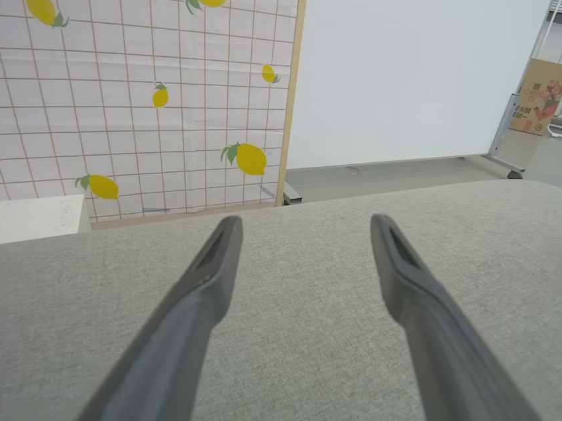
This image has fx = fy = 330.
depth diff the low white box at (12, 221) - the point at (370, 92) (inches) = -17.0
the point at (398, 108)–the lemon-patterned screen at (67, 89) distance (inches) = 38.6
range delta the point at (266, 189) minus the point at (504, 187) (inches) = 16.8
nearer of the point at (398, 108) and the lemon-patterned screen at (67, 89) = lemon-patterned screen at (67, 89)
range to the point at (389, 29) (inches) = 37.5
